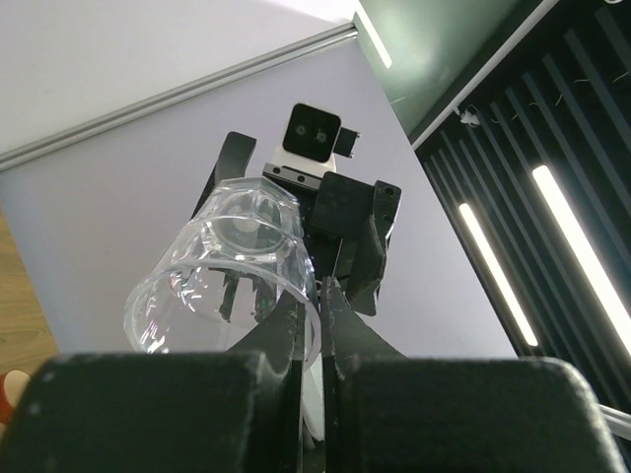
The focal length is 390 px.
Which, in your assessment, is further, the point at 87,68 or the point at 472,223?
the point at 472,223

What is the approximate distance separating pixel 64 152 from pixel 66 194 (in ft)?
0.338

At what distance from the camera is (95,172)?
90.2cm

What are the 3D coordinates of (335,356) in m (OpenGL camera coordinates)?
(0.003, -0.023, -0.075)

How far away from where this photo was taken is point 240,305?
0.148m

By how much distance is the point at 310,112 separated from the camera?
30.5 centimetres

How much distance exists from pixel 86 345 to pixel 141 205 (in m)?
0.336

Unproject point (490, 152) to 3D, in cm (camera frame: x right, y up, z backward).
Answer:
(111.3, 56.5, -248.7)

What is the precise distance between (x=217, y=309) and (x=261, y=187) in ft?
0.176

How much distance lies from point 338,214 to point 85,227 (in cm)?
82.0

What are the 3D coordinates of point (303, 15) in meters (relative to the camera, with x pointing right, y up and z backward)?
(-0.036, 0.511, -0.871)

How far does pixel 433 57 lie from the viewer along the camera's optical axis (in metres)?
2.100

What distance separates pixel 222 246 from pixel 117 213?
890 mm

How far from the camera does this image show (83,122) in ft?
2.919

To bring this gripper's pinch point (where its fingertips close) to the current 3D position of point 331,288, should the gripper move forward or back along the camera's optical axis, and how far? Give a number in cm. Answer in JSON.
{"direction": "back", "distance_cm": 2.2}

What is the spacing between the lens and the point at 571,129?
6.148ft

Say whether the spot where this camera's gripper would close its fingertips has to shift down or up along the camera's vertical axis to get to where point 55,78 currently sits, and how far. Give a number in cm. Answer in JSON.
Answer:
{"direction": "up", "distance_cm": 32.7}

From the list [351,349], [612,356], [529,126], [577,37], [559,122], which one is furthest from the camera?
[612,356]

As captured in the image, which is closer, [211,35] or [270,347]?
[270,347]

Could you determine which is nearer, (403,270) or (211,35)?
(211,35)

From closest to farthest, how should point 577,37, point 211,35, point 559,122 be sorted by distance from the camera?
point 211,35 < point 577,37 < point 559,122

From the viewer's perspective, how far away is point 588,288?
7.471 ft

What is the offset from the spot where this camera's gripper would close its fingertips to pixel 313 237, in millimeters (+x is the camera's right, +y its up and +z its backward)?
(-3, 19, -134)

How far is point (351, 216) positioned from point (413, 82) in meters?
2.281

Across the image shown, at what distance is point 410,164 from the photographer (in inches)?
38.76

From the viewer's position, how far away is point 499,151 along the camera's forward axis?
2.326 m

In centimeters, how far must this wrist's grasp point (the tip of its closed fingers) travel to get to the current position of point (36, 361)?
79.2
